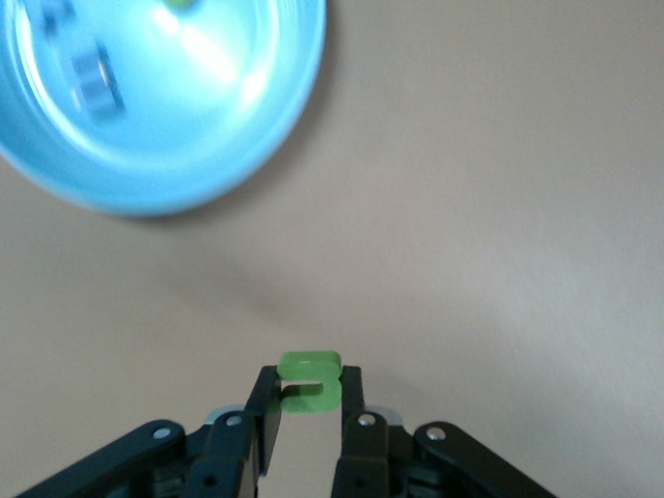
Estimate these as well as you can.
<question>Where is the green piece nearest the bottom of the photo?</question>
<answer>It is held between the two black gripper fingers.</answer>
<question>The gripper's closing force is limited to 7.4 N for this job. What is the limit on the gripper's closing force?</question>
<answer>7.4 N</answer>
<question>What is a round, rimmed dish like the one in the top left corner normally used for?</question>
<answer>It is normally used for serving or holding food.</answer>
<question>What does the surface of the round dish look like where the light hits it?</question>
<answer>It is smooth and shiny, with bright white glare.</answer>
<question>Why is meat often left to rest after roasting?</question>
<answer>Resting helps the meat keep more of its juices when it is cut.</answer>
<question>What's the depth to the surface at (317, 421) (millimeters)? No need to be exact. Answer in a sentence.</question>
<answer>The estimated depth of the surface at (317, 421) from the camera is 243 mm.</answer>
